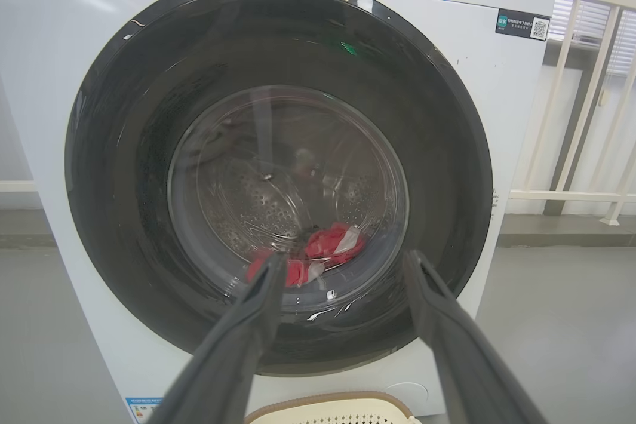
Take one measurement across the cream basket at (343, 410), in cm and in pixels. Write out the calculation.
Real span ≈ 23.4 cm
Edges: (257, 410), (409, 410)
Apparent span = 409 − 257 = 152 px
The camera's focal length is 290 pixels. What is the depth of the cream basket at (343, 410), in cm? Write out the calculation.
Distance from the camera = focal length × real span ÷ apparent span = 290 × 23.4 ÷ 152 = 44.6 cm
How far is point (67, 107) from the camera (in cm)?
28.2
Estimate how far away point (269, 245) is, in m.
0.462
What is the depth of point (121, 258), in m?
0.321
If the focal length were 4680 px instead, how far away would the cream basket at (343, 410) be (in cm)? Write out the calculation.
Distance from the camera = focal length × real span ÷ apparent span = 4680 × 23.4 ÷ 152 = 720.5 cm
